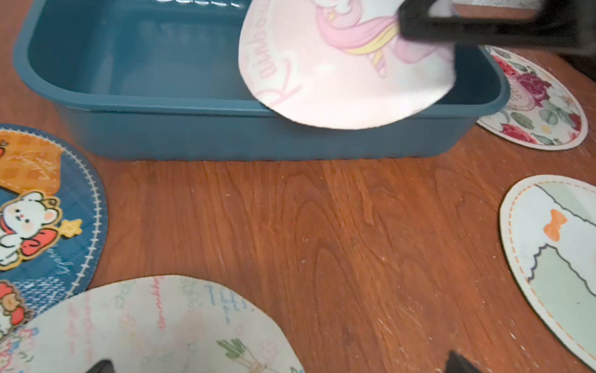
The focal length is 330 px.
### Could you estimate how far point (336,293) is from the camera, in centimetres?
21.9

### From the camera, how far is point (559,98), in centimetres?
40.3

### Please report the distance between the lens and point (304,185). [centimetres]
26.1

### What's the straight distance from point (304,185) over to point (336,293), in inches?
3.2

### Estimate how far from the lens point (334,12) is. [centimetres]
20.2

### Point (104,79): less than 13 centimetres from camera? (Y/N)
N

